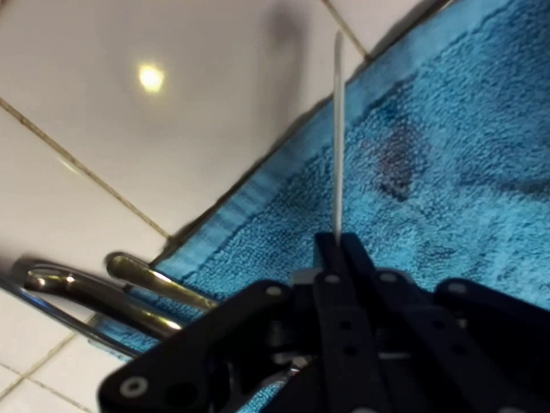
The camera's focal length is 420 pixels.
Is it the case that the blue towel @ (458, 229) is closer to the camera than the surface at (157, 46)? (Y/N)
N
